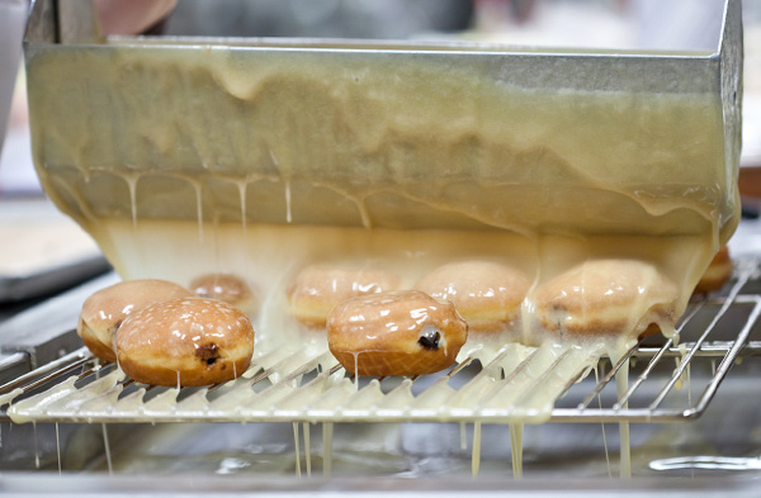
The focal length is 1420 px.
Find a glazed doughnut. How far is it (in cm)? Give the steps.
Location: (606, 299)
Edge pixels: (533, 304), (677, 294)
Span in pixels = √((677 - 533)² + (304 - 294)²) = 144 px
Physical span ≈ 9.3 cm
Distance = focal length × physical span / span in pixels = 1420 × 9.3 / 144 = 91.7 cm
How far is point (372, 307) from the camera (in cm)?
84.9
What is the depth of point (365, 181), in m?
0.942
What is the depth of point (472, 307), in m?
0.918
